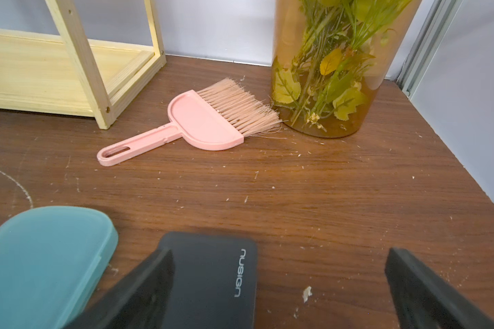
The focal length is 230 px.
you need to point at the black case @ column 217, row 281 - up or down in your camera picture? Go down to aim at the black case.
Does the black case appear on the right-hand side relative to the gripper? No
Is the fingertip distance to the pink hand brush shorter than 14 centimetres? No
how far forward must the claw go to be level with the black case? The black case is 3.1 centimetres ahead.
